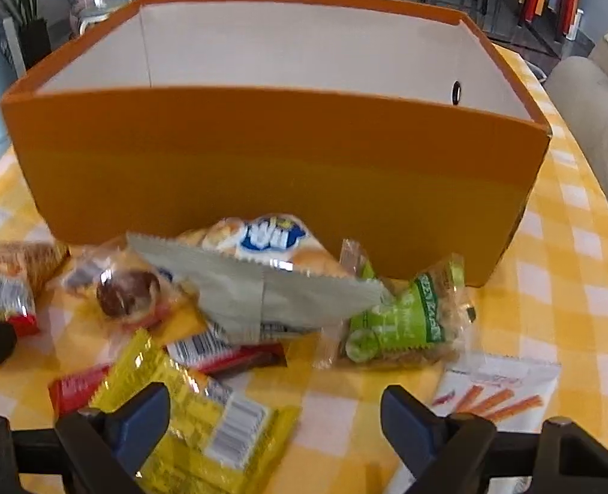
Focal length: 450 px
[INFO] the white stick-snack packet distance from viewpoint: 21 centimetres
[INFO] true distance the empty orange box at (271, 169) to pixel (572, 401): 21 centimetres
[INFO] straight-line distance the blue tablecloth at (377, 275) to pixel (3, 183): No blue tablecloth visible
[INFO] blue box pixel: Not in this picture
[INFO] pixel of the yellow packet: (205, 433)
[INFO] green packet (x, y): (403, 325)
